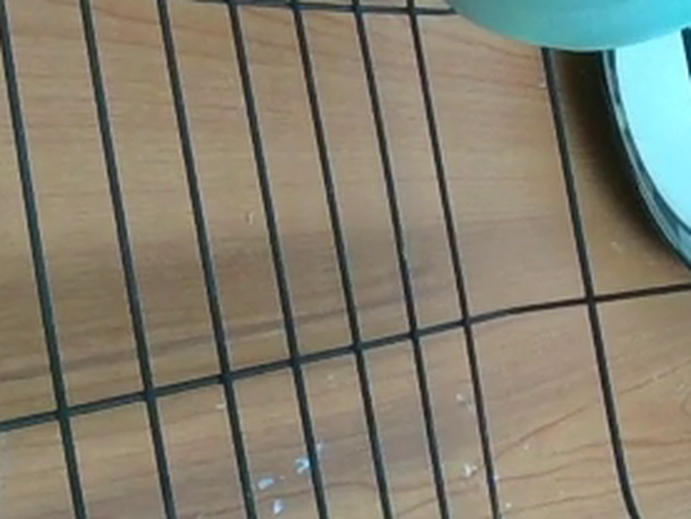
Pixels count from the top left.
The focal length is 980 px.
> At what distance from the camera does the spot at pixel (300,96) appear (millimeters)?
The spot at pixel (300,96) sits about 344 millimeters away.
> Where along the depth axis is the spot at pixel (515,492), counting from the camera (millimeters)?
Roughly 393 millimeters from the viewpoint.
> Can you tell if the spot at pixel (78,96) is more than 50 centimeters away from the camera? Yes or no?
No.
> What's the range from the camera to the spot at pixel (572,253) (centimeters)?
44.4 centimeters or so.
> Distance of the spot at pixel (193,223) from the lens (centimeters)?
Maybe 30.6 centimeters.
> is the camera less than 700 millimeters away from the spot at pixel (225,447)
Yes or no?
Yes.
